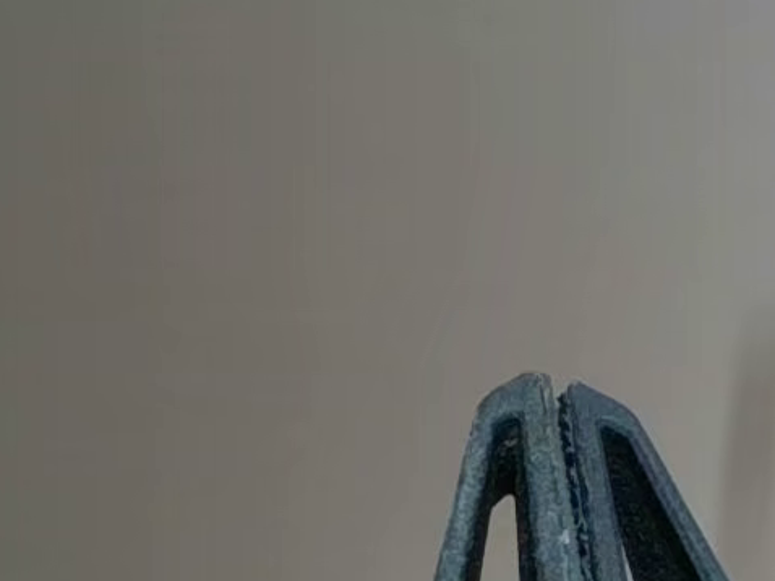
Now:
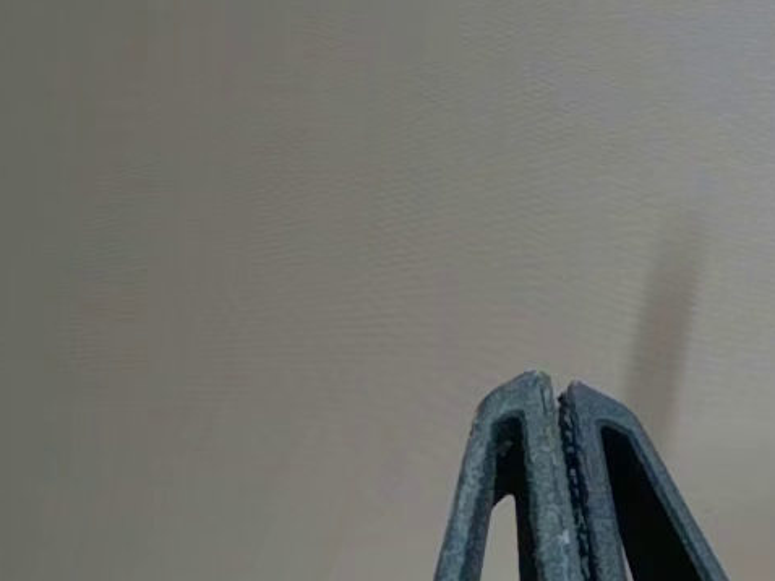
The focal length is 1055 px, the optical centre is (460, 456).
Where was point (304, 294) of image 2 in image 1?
[363, 440]
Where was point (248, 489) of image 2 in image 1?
out of view
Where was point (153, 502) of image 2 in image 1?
out of view
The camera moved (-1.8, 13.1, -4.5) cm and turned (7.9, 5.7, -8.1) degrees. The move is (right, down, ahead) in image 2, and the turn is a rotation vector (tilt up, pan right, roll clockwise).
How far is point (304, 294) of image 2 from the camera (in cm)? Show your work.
In image 1: (363, 440)
Lens distortion: small
Corrected for the turn = (363, 440) rotated by (-7.9, -5.7, 8.1) degrees = (248, 565)
Parallax in y = 565 - 294 = 271 px
Pixels from centre = 565 - 456 = 109 px
Depth = (focal length * move down - pixels from centre * move ahead) / parallax = (1055 * 13.1 - 109 * (-4.5)) / 271 = (13820.5 - (-490.5)) / 271 = 14311 / 271 = 52.8 cm
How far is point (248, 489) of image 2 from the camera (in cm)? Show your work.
In image 1: out of view, so can't triangulate
Estimated depth: about 60.6 cm
